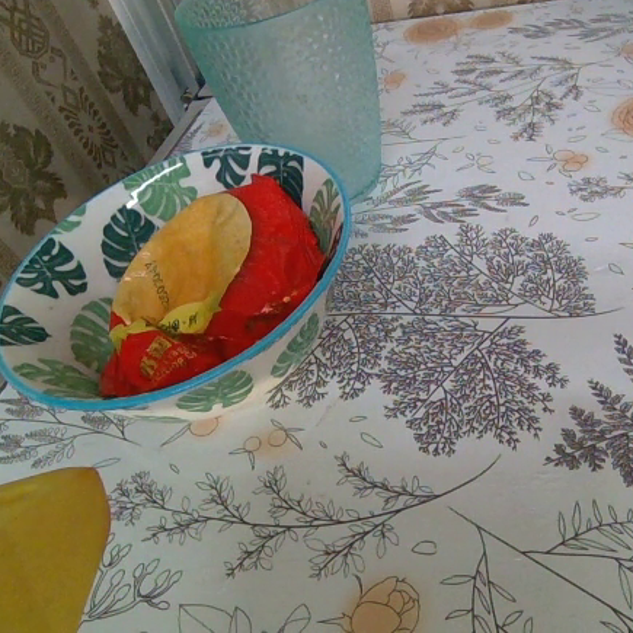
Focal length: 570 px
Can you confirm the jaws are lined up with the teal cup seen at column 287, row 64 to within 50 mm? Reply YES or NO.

NO

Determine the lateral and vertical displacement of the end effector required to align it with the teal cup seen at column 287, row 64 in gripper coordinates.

3.6 cm to the left, 5.3 cm up

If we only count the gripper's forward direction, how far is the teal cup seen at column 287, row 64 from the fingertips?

about 15.8 cm

